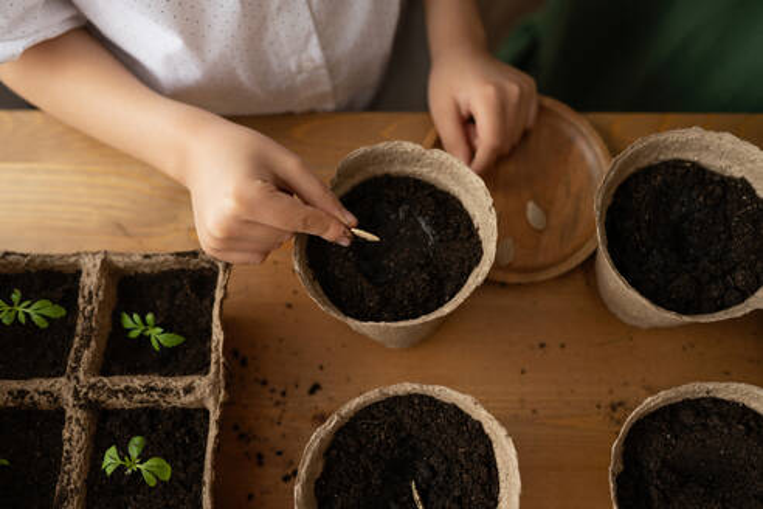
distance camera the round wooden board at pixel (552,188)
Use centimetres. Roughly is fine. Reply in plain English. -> Along the camera's viewing axis, the round wooden board at pixel (552,188) is 35cm out.
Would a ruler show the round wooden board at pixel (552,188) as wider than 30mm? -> yes
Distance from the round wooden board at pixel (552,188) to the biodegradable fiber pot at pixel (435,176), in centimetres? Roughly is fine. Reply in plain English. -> The straight-line distance between the biodegradable fiber pot at pixel (435,176) and the round wooden board at pixel (552,188) is 7cm.
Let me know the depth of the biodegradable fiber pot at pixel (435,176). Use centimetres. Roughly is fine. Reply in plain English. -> From the lens, the biodegradable fiber pot at pixel (435,176) is about 32cm away.
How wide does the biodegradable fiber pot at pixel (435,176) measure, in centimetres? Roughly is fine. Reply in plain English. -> The biodegradable fiber pot at pixel (435,176) measures 8cm across.
